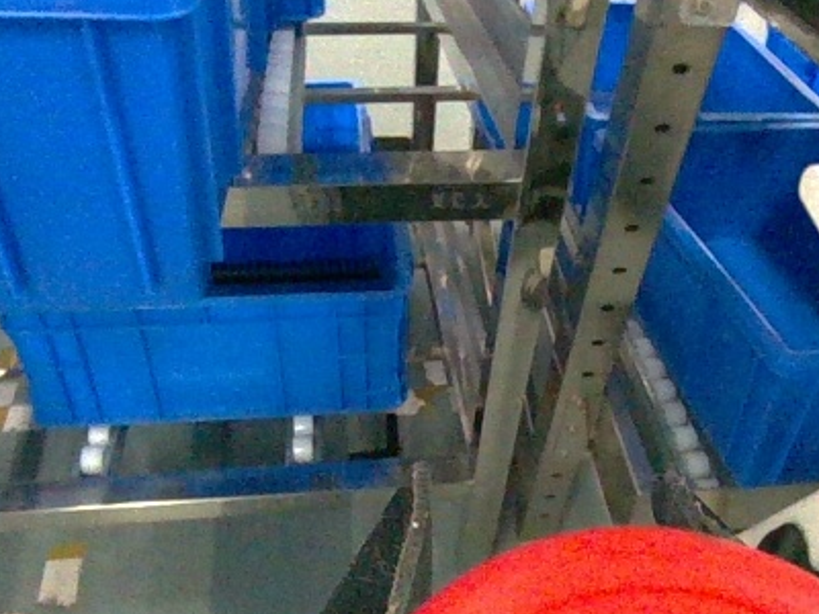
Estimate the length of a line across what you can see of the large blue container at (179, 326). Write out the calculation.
True span ≈ 39.5 cm
Endpoints: (11, 333), (406, 317)
Apparent span = √((406 − 11)² + (333 − 317)²) = 395 px
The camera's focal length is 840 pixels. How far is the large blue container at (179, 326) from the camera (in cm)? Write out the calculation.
Distance from the camera = focal length × true span / apparent span = 840 × 39.5 / 395 = 84.0 cm
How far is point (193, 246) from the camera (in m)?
0.424
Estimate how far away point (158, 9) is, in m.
0.337
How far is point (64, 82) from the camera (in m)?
0.354
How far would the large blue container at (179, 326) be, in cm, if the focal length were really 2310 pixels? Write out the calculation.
Distance from the camera = focal length × true span / apparent span = 2310 × 39.5 / 395 = 231.0 cm
